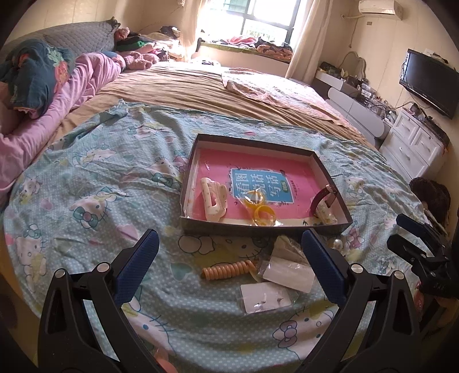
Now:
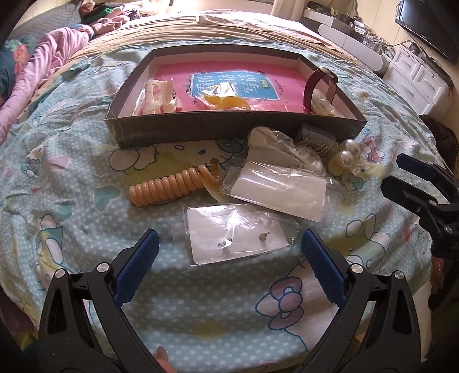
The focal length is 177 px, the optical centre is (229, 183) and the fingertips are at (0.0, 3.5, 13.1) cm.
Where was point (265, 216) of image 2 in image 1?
[281, 290]
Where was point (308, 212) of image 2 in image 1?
[303, 287]
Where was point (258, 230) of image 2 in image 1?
[277, 297]
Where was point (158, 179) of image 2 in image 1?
[222, 265]
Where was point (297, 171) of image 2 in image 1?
[300, 264]
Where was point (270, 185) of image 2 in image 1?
[284, 273]
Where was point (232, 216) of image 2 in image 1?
[264, 290]
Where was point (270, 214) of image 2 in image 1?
[283, 288]
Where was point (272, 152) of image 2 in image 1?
[287, 252]
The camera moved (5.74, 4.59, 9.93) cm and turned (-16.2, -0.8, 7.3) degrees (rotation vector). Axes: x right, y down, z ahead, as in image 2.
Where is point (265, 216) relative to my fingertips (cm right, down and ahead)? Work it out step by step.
Match in image 1: (281, 290)
Lens distortion: too large to triangulate
Estimated depth ≈ 11.9 cm
Right of the camera = (x - centre x) · depth / focal length = (265 - 229) · 11.9 / 177 = 2.4 cm
Down from the camera = (y - centre y) · depth / focal length = (216 - 183) · 11.9 / 177 = 2.2 cm
From the fingertips = (right, down, depth) - fingertips = (2.4, 2.2, 11.9) - (0.0, 3.5, 13.1) = (2.4, -1.3, -1.2) cm
Between the fingers? maybe
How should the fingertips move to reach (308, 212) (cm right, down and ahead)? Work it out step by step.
Match in image 1: (303, 287)
Lens distortion: too large to triangulate
Estimated depth ≈ 11.4 cm
Right of the camera ≈ 5.6 cm
Down from the camera ≈ 2.0 cm
From the fingertips = (right, down, depth) - fingertips = (5.6, 2.0, 11.4) - (0.0, 3.5, 13.1) = (5.6, -1.5, -1.7) cm
Between the fingers? no
